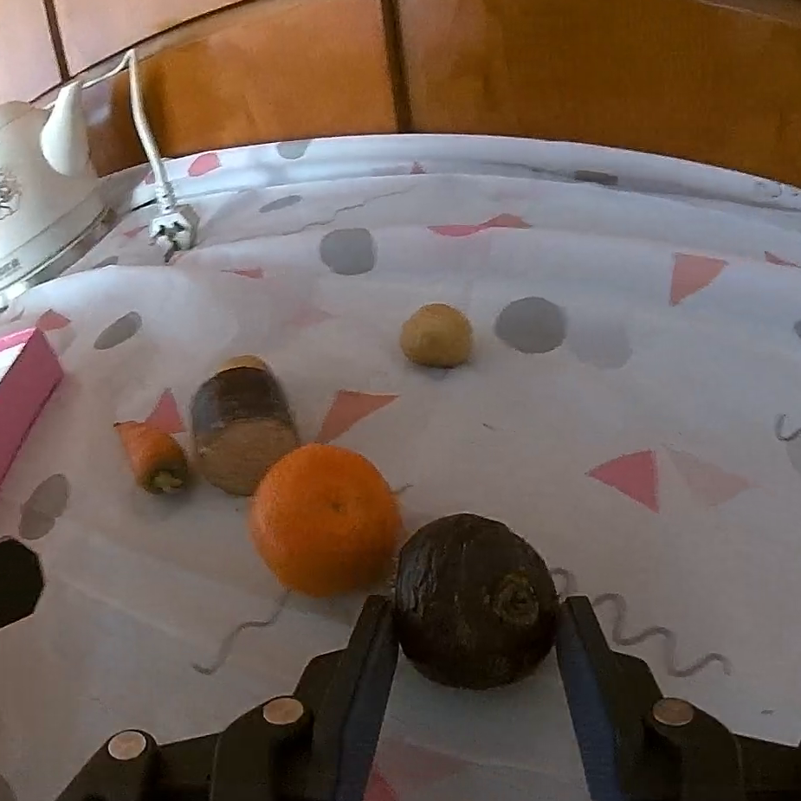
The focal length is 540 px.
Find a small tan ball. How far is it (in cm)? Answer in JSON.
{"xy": [436, 333], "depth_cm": 19.3}
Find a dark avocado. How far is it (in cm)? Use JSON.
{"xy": [477, 602], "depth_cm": 11.1}
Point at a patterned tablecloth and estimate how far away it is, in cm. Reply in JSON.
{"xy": [748, 401], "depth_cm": 18.7}
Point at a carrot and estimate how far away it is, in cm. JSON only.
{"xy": [155, 457], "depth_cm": 15.5}
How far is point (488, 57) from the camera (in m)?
0.280
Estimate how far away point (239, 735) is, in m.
0.069
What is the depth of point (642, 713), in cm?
7.8
